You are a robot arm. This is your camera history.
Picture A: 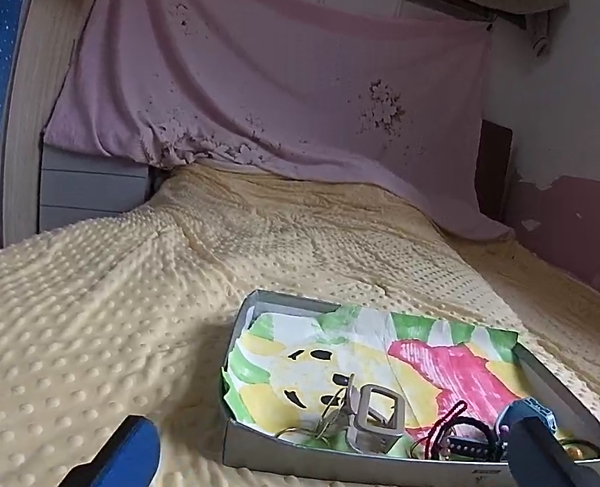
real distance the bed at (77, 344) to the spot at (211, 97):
132 cm
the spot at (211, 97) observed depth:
149 cm
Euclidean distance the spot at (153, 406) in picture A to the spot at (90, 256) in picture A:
32 cm
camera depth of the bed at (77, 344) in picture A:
33 cm
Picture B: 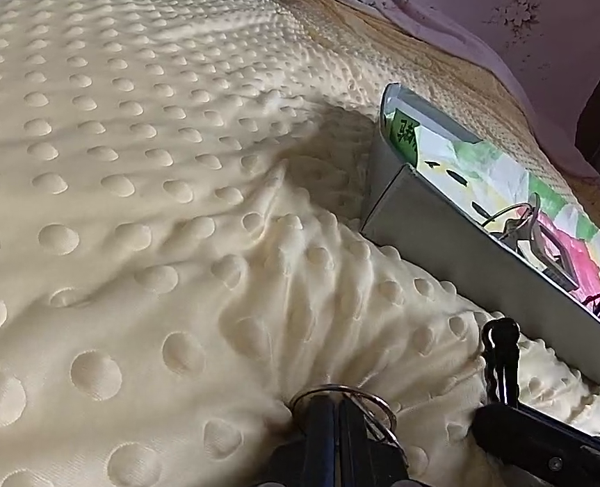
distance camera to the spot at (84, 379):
8 cm
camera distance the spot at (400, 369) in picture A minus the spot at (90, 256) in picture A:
-10 cm
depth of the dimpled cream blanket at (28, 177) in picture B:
11 cm
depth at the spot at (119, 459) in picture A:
8 cm
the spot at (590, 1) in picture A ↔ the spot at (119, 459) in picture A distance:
209 cm
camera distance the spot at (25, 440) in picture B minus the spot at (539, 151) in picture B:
-87 cm
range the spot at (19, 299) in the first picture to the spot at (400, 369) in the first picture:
40 cm
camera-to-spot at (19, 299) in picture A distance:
36 cm
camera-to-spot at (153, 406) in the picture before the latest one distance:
29 cm
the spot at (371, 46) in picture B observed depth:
87 cm
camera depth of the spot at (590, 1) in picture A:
131 cm
